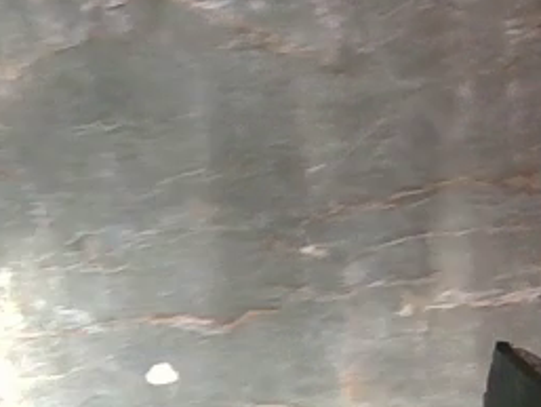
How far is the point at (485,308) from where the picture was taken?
25.1 cm
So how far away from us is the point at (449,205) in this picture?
24.6 cm
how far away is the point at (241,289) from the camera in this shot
25.1 cm
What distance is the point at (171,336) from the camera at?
25.3 cm
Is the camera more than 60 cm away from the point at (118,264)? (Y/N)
N
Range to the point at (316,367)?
25.4 cm
